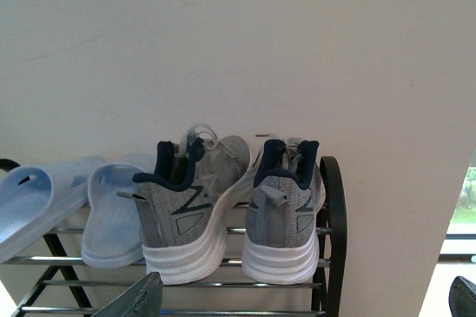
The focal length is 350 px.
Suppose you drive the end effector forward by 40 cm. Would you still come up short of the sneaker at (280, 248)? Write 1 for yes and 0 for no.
0
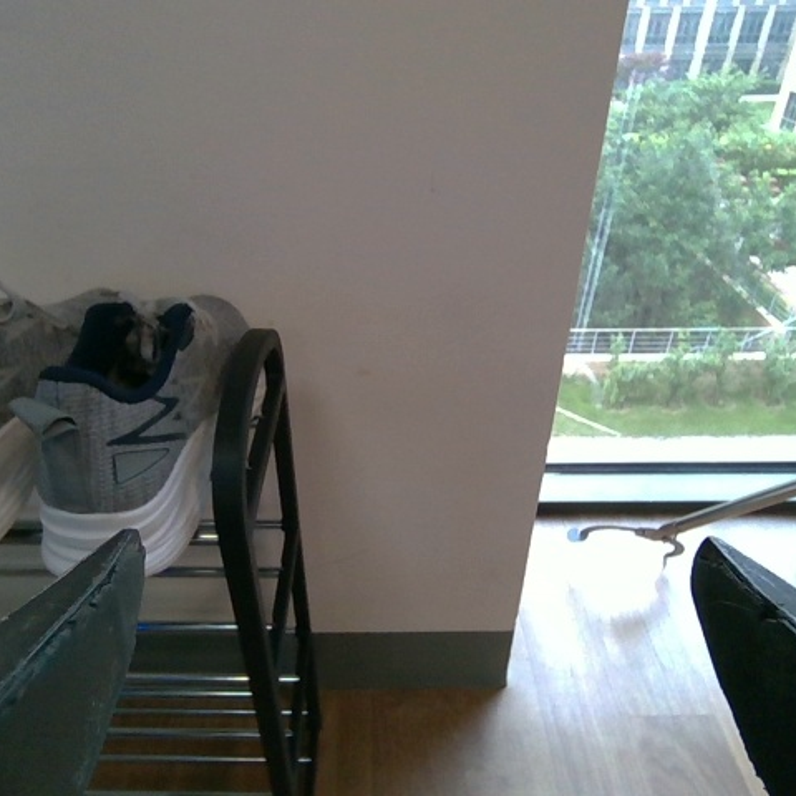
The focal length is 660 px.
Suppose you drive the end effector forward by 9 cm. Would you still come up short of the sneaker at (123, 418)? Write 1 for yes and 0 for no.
1
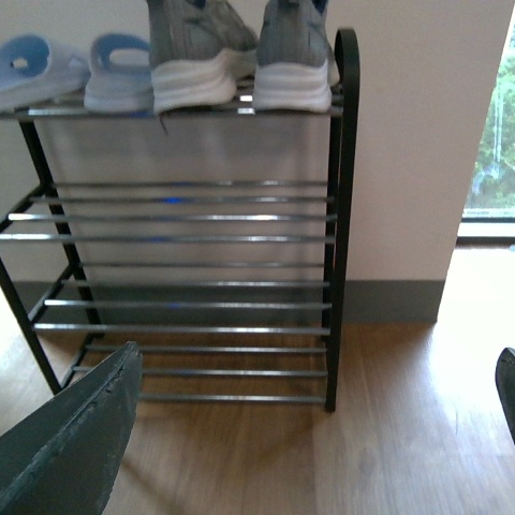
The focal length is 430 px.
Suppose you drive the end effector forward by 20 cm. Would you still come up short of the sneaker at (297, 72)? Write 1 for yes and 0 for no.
1
